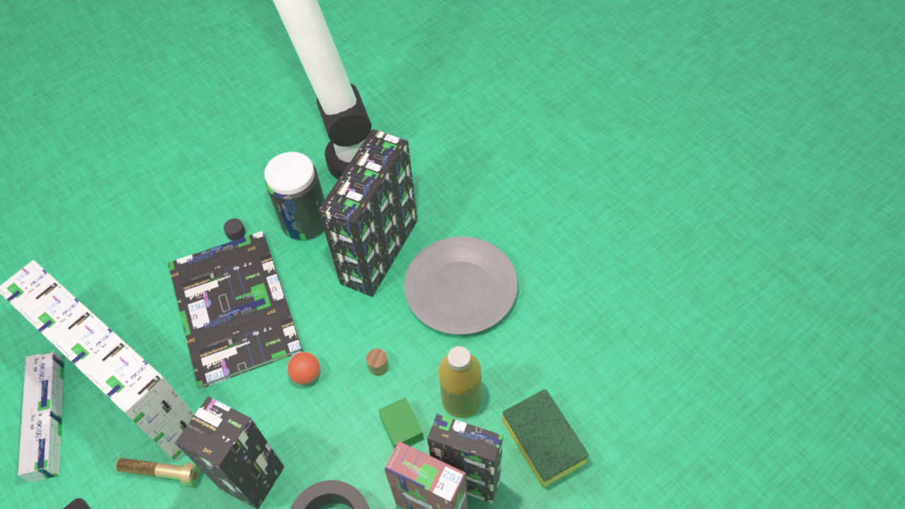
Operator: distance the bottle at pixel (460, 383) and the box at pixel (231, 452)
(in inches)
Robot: approximately 12.2 inches
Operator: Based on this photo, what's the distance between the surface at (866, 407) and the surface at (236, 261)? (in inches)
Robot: approximately 39.5 inches
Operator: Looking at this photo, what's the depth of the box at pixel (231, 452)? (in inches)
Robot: approximately 37.1 inches
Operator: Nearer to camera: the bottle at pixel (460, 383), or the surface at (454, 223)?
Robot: the bottle at pixel (460, 383)
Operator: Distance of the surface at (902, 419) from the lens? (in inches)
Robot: approximately 44.6 inches
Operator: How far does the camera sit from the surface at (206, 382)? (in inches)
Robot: approximately 46.6 inches
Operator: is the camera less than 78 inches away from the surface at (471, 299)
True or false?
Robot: true
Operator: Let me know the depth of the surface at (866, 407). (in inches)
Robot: approximately 45.1 inches
